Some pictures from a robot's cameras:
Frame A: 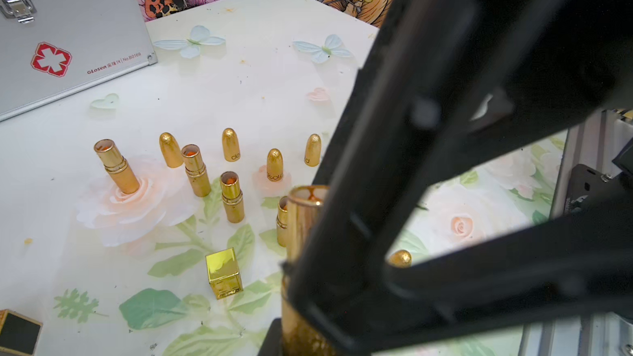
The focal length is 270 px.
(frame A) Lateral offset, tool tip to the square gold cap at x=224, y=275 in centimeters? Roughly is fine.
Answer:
left: 7 centimetres
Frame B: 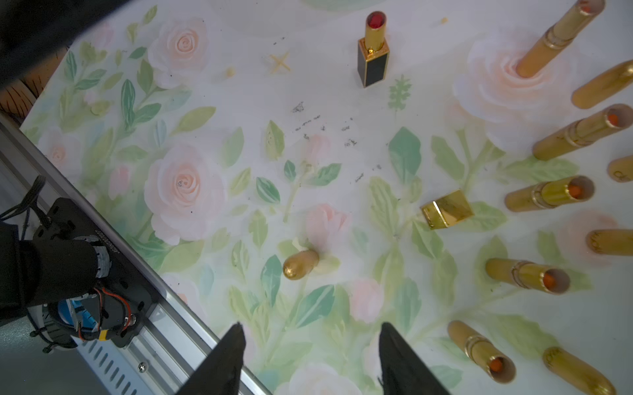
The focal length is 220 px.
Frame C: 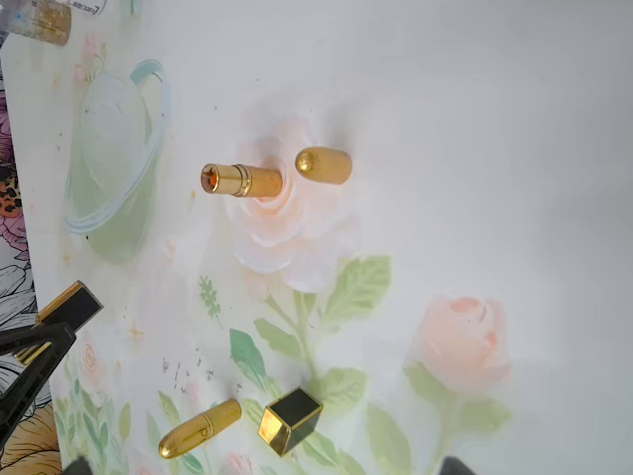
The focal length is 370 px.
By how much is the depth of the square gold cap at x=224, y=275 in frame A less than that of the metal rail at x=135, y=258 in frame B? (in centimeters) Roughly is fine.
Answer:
4 centimetres
